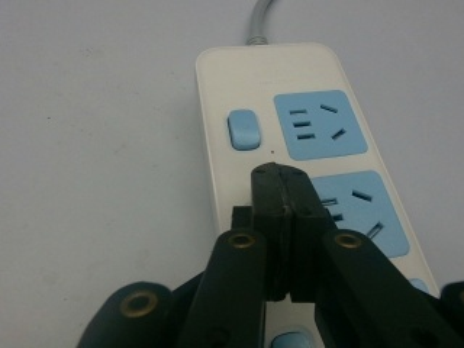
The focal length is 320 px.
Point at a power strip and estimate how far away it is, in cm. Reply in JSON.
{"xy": [282, 113], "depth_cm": 13.4}
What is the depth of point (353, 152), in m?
0.13
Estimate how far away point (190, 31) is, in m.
0.20
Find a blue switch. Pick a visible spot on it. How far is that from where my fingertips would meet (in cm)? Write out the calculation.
Where the fingertips would meet: at (273, 192), depth: about 11.2 cm
Blue switch: at (244, 128), depth: about 12.6 cm
Ahead = object depth - fingertip depth = 12.6 - 11.2 = 1.4 cm
Right of the fingertips: about -1.1 cm
Down from the fingertips: about -2.5 cm
Straight-line distance = sqrt(ahead^2 + right^2 + down^2) = sqrt(1.4^2 + (-1.1)^2 + (-2.5)^2) = 3.1 cm
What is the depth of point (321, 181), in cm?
12.0
